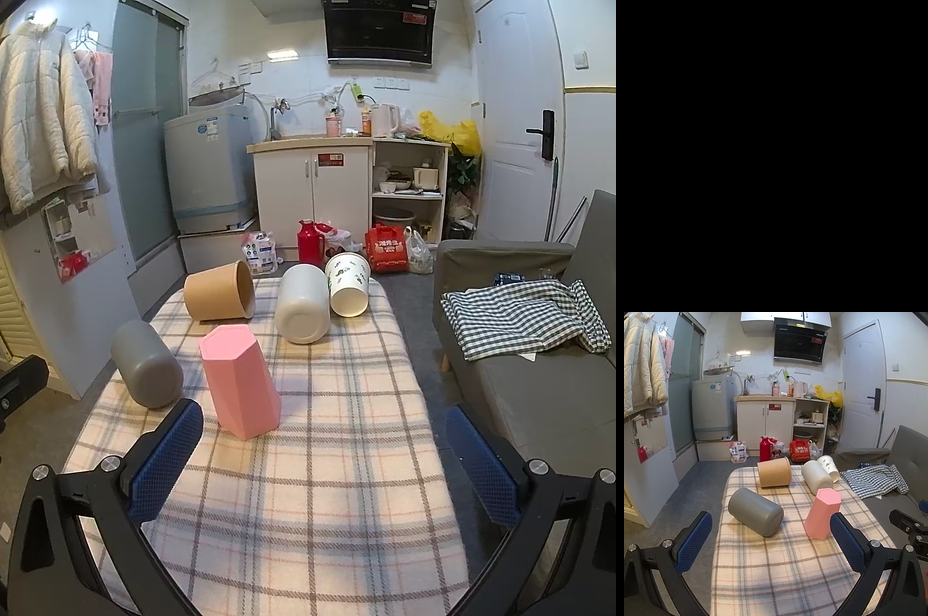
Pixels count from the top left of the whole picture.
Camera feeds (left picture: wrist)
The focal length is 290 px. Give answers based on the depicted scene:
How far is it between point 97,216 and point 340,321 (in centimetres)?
130.4

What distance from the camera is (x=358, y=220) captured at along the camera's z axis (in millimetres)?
1750

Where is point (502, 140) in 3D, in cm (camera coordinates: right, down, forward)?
(115.5, -103.6, 126.0)

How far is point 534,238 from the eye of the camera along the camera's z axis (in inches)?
43.68

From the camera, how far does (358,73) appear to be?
5.131ft

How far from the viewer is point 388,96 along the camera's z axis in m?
1.624

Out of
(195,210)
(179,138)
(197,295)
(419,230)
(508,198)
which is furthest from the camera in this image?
(419,230)

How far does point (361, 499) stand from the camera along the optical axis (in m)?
0.198

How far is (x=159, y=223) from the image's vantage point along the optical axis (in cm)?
165.7

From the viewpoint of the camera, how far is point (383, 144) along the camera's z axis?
5.556 feet

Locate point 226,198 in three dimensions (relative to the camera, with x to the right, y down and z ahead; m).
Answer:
(-0.507, -0.678, 1.675)

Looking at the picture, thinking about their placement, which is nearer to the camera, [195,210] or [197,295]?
[197,295]

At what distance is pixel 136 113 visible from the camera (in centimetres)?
121.1

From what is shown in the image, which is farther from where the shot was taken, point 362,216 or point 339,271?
point 362,216

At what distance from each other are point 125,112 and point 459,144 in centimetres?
201.3

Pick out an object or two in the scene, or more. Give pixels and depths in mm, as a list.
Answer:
- brown paper cup (220, 292): 397 mm
- grey cup (146, 363): 269 mm
- checked cloth (523, 316): 658 mm
- white cup (303, 310): 352 mm
- pink hexagonal cup (241, 382): 231 mm
- printed paper cup (350, 285): 400 mm

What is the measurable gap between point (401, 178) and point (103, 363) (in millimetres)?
2088

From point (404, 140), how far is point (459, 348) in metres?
1.371
